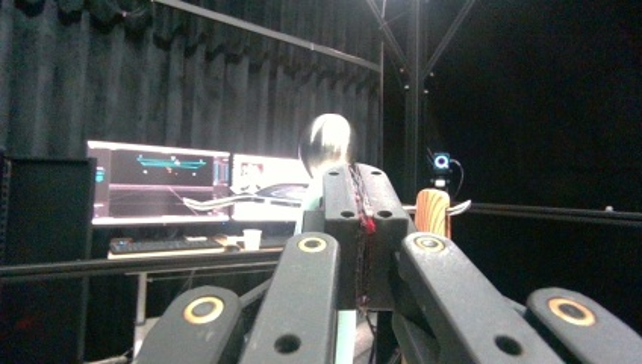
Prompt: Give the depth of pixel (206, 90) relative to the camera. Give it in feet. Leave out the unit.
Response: 6.5

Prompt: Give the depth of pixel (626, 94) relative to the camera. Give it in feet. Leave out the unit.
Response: 3.1

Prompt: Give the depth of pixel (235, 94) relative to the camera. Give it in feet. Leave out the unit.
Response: 6.8

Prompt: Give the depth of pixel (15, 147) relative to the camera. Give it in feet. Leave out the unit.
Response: 5.0

